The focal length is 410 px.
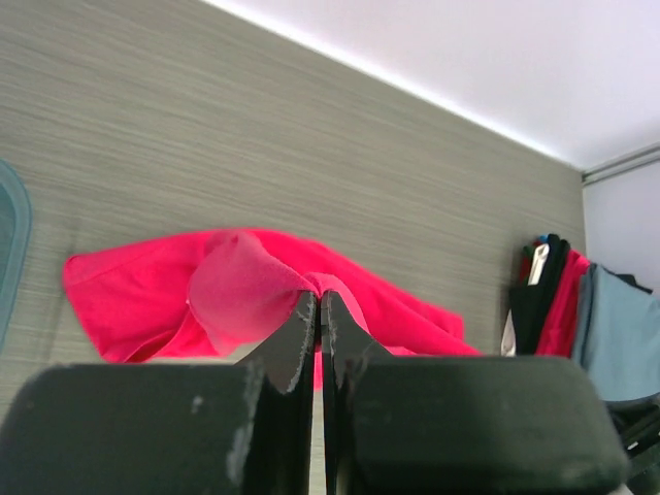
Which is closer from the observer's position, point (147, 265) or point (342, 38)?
point (147, 265)

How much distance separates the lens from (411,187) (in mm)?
656

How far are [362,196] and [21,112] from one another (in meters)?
0.429

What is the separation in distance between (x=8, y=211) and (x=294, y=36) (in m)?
0.448

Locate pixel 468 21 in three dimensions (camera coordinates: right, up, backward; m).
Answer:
(0.192, 0.319, -0.560)

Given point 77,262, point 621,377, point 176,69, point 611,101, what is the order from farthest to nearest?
point 611,101 > point 621,377 > point 176,69 > point 77,262

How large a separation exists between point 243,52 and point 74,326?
419 mm

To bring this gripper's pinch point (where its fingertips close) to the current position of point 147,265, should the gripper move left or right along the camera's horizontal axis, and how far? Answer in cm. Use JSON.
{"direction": "left", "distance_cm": 19.7}

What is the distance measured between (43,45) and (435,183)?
565 mm

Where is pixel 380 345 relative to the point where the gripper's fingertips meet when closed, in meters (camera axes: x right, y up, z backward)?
(0.014, -0.003, 0.059)

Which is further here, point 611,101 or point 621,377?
point 611,101

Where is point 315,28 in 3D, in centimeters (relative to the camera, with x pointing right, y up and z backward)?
(-2.4, 33.2, -60.3)

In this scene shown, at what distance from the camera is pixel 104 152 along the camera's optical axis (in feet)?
1.530

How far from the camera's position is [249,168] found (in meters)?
0.540

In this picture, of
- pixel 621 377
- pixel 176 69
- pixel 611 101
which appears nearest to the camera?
pixel 176 69

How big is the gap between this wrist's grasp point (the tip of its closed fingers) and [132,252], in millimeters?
359

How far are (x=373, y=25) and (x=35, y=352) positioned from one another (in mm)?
588

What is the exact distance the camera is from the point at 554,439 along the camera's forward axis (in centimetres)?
3.1

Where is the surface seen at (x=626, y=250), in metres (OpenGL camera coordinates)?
(0.590, -0.001, -0.800)

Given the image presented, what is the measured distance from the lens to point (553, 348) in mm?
599

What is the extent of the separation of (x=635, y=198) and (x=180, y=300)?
2.870 ft

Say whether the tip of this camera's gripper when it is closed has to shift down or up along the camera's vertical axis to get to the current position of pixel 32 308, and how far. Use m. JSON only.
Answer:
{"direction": "down", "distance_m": 0.042}

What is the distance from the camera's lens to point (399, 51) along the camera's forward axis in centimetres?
62.7

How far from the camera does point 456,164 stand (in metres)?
0.712

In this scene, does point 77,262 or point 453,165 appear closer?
point 77,262

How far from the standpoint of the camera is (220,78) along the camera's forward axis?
21.60 inches

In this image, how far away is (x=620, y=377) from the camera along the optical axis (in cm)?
57.0
